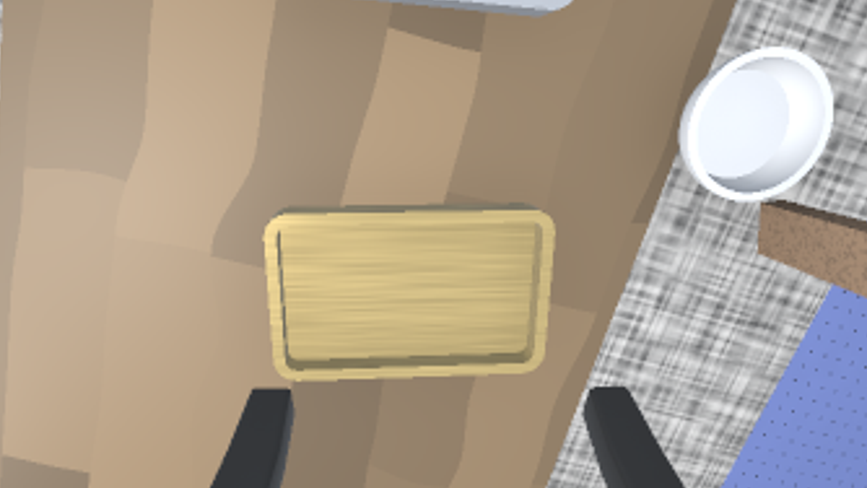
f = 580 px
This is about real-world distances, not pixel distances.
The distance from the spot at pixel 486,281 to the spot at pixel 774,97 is 12.9 cm.
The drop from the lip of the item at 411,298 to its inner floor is 1.0 cm.
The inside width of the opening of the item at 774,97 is 4.8 cm.
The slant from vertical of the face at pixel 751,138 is 90 degrees.
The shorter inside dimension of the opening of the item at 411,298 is 5.9 cm.
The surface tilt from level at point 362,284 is 0 degrees.
